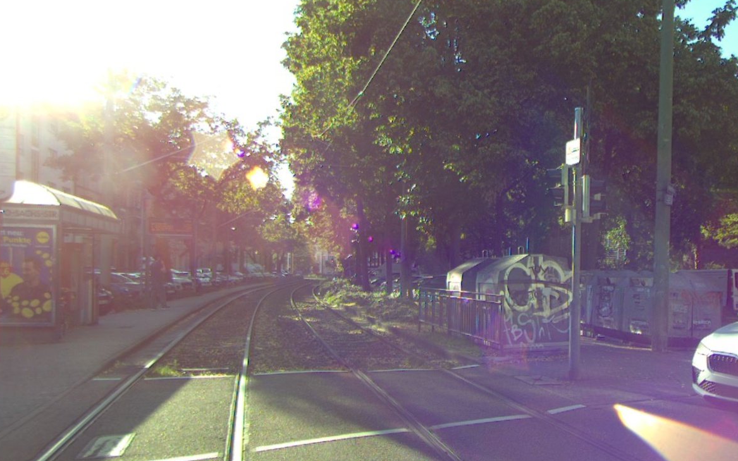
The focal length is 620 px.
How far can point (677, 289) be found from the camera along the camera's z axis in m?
12.2

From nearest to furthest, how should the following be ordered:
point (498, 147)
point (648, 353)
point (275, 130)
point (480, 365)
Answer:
point (480, 365), point (648, 353), point (498, 147), point (275, 130)

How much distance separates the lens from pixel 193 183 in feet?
164

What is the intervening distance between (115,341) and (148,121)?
967 inches

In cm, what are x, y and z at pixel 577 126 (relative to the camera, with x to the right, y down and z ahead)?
(299, -144, 879)

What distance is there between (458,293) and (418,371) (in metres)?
4.61

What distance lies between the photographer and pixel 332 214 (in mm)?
56635

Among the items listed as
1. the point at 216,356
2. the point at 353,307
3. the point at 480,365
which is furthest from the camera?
the point at 353,307

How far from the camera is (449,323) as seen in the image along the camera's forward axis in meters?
13.2

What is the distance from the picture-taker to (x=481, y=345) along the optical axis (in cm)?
1073

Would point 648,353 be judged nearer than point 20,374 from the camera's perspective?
No

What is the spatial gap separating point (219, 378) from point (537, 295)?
6.19 metres

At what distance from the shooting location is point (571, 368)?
8.56m

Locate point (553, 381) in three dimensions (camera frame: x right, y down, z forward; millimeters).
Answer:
(2339, 1829, 7585)

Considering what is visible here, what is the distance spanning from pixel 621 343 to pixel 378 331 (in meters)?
5.97

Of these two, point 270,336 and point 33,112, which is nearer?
point 270,336

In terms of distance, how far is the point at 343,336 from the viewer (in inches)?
575

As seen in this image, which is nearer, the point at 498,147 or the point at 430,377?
the point at 430,377

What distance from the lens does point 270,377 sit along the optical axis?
322 inches

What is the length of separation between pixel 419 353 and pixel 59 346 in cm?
594

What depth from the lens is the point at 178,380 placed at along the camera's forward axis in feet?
26.7

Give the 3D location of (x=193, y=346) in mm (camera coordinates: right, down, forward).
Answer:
(-3477, 2240, 12786)

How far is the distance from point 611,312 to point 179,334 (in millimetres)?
9823
